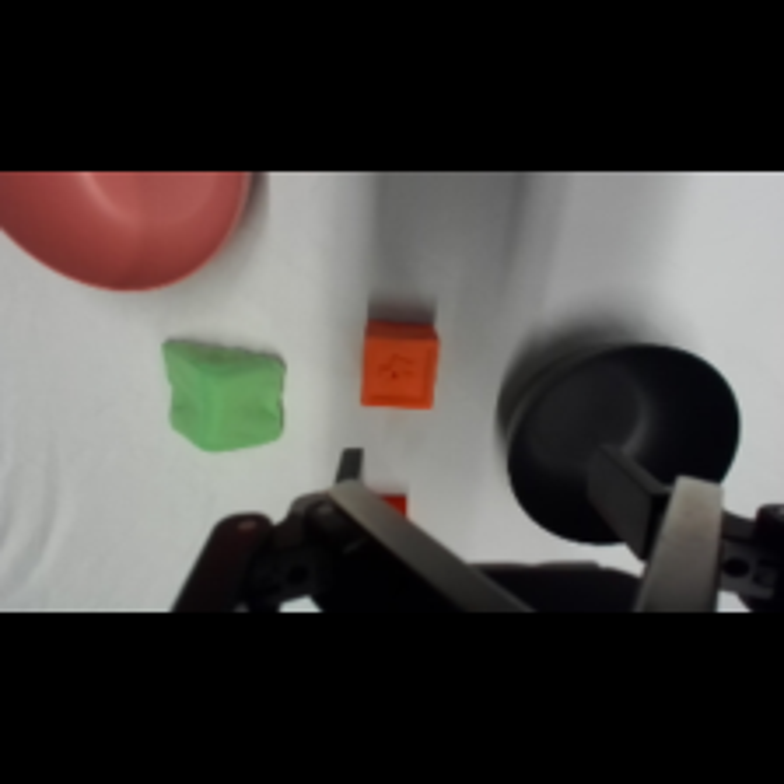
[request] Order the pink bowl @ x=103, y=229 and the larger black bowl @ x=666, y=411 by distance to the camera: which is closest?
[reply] the pink bowl
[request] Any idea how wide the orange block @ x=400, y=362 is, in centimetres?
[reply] roughly 5.2 centimetres
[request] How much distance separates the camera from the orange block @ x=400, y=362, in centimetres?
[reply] roughly 31.3 centimetres
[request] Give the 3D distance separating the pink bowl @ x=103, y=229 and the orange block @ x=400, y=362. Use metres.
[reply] roughly 0.236 metres
